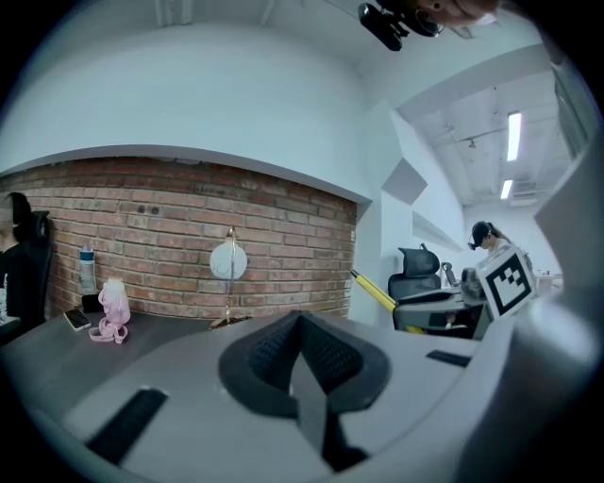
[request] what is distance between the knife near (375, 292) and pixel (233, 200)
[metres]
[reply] ~0.611 meters
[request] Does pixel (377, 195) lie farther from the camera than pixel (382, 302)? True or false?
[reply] true
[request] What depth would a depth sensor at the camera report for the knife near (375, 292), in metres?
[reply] ~0.210 meters
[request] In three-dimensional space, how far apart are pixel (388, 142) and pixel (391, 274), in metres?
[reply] ~0.773 meters
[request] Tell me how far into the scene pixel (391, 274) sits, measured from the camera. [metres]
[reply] ~0.739 meters
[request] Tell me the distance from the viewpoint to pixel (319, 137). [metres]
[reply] ~0.614 meters
